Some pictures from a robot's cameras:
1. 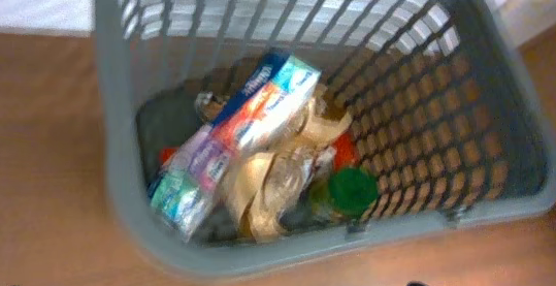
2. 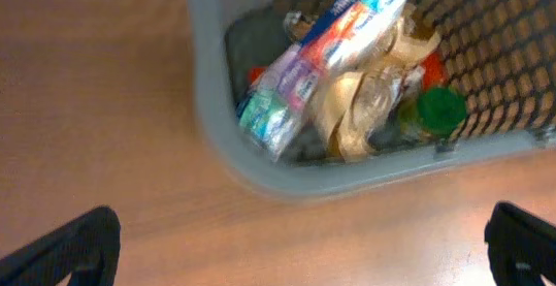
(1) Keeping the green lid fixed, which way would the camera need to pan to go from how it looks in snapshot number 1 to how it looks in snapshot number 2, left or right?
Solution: Left
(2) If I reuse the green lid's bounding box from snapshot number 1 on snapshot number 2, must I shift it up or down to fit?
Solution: Up
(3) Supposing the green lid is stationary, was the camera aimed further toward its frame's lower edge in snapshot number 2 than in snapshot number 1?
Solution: Yes
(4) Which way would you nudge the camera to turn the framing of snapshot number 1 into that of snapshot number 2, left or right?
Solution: Left
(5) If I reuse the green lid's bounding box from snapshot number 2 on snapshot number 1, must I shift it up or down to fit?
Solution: Down
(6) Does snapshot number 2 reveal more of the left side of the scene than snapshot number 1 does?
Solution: Yes
